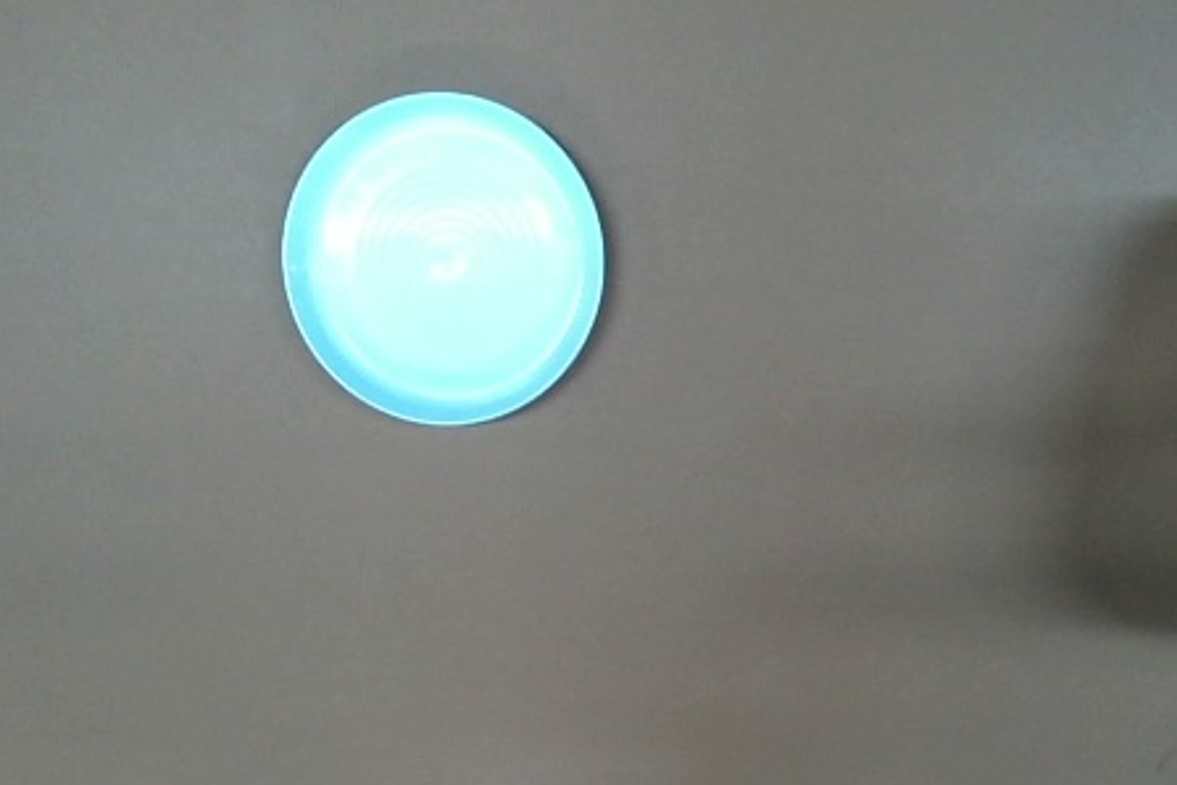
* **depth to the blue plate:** 58.7 cm.
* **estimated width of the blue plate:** 18.6 cm.
